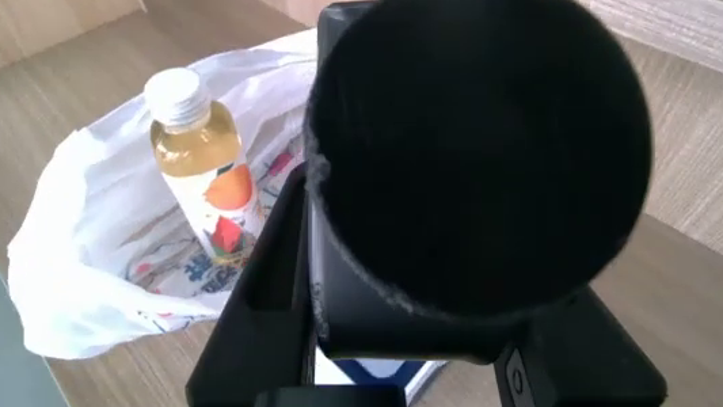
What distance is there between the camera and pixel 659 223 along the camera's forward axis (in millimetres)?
448

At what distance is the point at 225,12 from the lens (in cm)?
70.5

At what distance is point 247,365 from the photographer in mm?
70

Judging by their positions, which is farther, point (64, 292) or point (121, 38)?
point (121, 38)

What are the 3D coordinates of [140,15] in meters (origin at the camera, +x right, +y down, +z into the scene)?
(-0.360, -0.307, 0.698)

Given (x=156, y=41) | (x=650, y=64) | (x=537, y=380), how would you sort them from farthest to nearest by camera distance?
1. (x=156, y=41)
2. (x=650, y=64)
3. (x=537, y=380)

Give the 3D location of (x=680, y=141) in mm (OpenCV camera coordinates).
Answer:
(272, -53, 378)

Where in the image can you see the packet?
(83,254)

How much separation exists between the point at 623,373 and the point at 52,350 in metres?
0.383

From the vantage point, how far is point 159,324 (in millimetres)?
341

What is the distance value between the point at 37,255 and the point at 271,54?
0.277m

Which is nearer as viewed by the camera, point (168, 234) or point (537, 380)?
point (537, 380)

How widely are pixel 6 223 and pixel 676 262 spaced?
666mm

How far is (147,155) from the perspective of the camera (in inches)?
17.01

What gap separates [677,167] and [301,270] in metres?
0.424

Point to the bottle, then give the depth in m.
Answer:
(194, 151), 0.303 m

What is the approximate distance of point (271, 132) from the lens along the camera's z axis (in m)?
0.501

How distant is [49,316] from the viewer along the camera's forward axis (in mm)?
326

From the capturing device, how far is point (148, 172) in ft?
1.424
